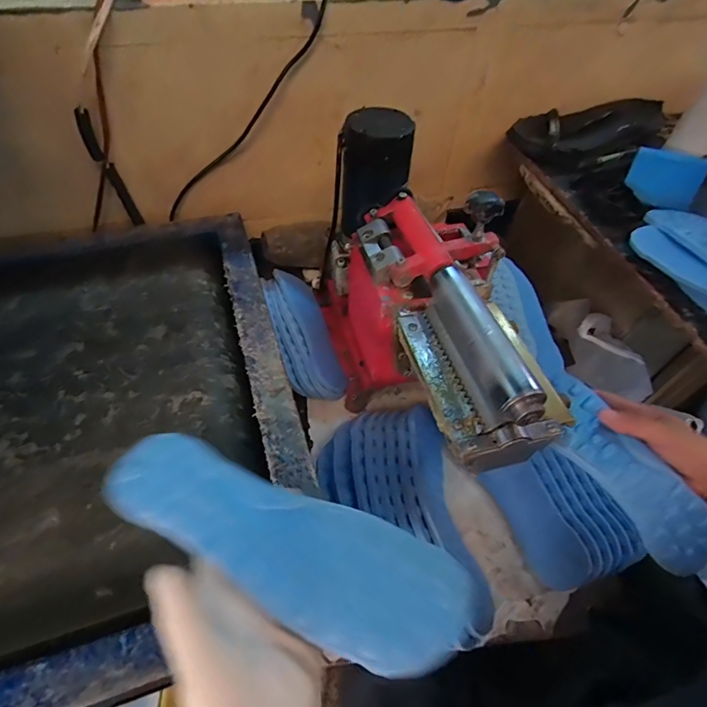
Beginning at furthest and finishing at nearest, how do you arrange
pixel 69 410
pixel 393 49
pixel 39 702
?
1. pixel 393 49
2. pixel 69 410
3. pixel 39 702

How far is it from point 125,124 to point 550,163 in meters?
0.644

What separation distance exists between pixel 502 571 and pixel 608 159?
63.3cm

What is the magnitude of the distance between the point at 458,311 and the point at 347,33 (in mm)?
434

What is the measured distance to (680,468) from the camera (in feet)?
1.269

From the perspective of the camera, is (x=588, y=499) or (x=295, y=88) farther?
(x=295, y=88)

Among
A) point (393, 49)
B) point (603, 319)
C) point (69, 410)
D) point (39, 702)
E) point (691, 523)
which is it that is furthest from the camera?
point (603, 319)

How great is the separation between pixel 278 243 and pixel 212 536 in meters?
0.535

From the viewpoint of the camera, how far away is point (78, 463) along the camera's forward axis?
438mm

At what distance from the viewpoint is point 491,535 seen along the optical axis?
0.523 meters

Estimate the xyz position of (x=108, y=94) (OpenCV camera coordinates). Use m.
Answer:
(-0.313, -0.331, 0.548)

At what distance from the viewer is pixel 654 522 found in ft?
1.220

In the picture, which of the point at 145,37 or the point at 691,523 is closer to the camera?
the point at 691,523

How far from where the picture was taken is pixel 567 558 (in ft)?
1.595

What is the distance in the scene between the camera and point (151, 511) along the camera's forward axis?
30.6 centimetres

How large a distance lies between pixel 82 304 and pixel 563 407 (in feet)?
1.947

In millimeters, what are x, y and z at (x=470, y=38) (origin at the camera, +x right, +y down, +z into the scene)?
(167, -453, 619)

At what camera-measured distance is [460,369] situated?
41.6 centimetres

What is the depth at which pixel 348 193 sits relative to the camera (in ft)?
1.945

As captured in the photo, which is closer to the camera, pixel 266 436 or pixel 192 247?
pixel 266 436

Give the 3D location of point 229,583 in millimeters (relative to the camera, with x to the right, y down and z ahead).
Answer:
(-81, 149, 279)

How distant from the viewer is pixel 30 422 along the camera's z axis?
1.529 ft

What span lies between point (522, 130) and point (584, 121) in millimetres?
178
